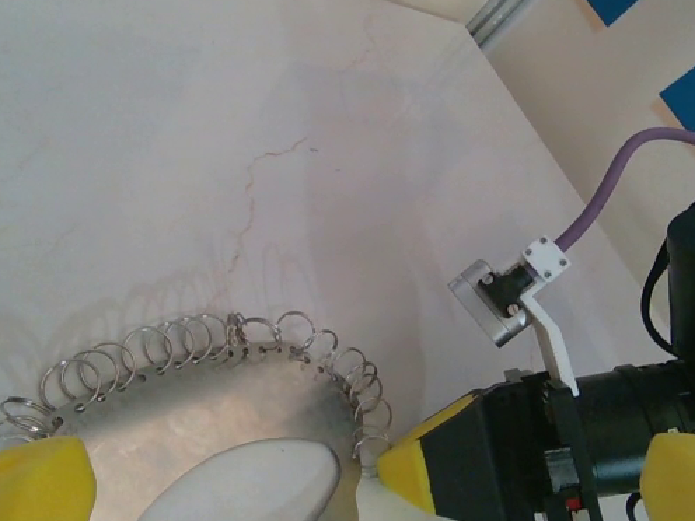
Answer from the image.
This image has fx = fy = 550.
Q: Is pixel <70, 49> at less than 100 millimetres from the camera? Return a boolean.
A: False
Q: What's the depth to pixel <517, 233> (millimeters)?
A: 532
Q: Range to pixel <688, 226> (millimeters)?
A: 230
Q: Using depth, how far is pixel <359, 223> from pixel <37, 203> (millimeters)?
A: 207
Q: If I'm looking through this camera, how far away is pixel <673, 276> (millimeters)?
A: 230
Q: Estimate the distance between the camera and pixel <37, 203>. Use millimeters.
A: 267
Q: What's the camera's distance to pixel <359, 223> (millimeters)?
A: 401
Q: I'd like the distance from the camera to pixel <566, 160>. Use millimeters.
A: 749
